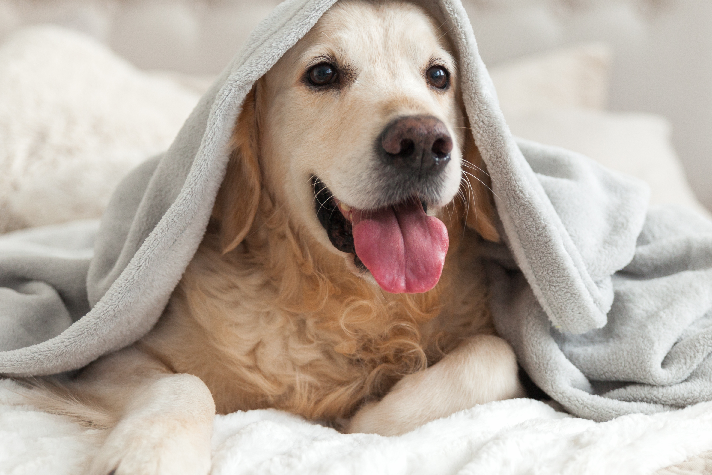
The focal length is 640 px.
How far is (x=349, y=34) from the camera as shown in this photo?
1.24 meters

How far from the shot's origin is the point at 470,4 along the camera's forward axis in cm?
331

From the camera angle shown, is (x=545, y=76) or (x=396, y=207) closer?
(x=396, y=207)

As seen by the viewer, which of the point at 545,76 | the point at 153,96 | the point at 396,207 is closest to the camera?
the point at 396,207

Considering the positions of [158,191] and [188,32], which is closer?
[158,191]

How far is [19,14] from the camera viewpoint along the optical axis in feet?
10.6

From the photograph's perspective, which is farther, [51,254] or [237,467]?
[51,254]

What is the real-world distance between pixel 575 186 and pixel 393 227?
419mm

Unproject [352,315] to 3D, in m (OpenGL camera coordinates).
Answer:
(-0.01, -0.16, -1.32)

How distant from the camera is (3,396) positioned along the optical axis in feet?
3.66

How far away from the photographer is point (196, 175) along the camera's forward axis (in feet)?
3.74

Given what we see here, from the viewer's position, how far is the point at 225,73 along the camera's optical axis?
1.25m

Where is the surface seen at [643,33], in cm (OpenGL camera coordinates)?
(144, 102, -327)

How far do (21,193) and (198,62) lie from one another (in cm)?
142

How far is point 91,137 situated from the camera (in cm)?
226

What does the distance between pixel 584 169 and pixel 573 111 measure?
133 cm

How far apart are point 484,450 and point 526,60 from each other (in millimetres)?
2704

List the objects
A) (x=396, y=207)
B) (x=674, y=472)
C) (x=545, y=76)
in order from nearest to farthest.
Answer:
(x=674, y=472)
(x=396, y=207)
(x=545, y=76)

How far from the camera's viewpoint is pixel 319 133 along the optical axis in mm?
1226

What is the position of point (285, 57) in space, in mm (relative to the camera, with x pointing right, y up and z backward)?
(-146, 368, -1302)

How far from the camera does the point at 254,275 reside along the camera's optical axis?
1356 millimetres

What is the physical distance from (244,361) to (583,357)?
2.15 ft

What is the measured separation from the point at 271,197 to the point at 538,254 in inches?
21.8
